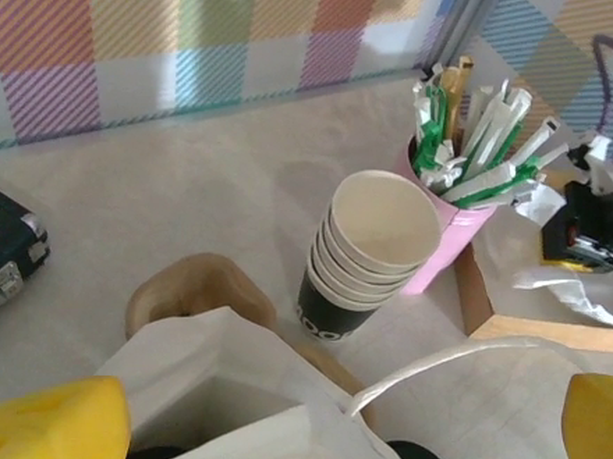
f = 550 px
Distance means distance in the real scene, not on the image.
Question: how far between pixel (435, 214) and pixel (453, 205)
Roughly is fine.
Answer: It's about 5 cm.

Question: From where this photo was taken, how far away is pixel (18, 344)? Roughly is fine.
Answer: 48 cm, roughly.

Question: Please report the distance between the lens and pixel (55, 212). Roughly is fine.
Answer: Roughly 55 cm.

Question: I want to know how far pixel (18, 344) is from pixel (323, 334). Roughly is fine.
Answer: Close to 26 cm.

Question: what is distance of pixel (180, 417) to the camera
Roughly is fine.
Answer: Pixel (180, 417) sits about 31 cm away.

Question: Please report how much more distance separates the camera from pixel (562, 52) than from pixel (323, 334). Roughly is fine.
Answer: Roughly 17 cm.

